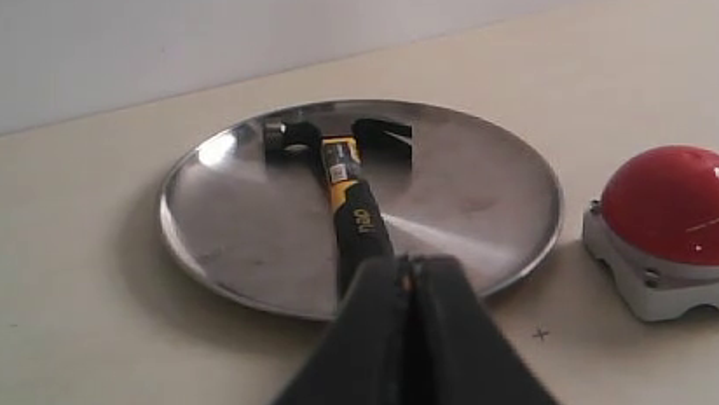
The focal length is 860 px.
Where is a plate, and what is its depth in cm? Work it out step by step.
Pixel: (236, 217)
Opposite edges: (163, 235), (555, 176)
Size in pixels = sqrt((555 - 163)^2 + (235 - 176)^2) = 396 px
Actual size ≈ 25.8 cm
Distance = focal length * actual size / size in pixels = 860 * 25.8 / 396 = 56.0 cm
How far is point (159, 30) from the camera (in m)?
0.708
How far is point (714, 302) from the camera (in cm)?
46.6
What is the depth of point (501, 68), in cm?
78.8
